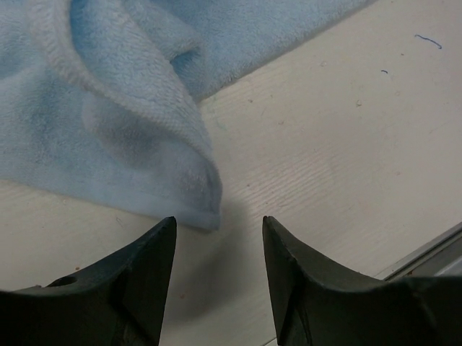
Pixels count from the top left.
end effector lateral offset to the blue towel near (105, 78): left 2.9 cm
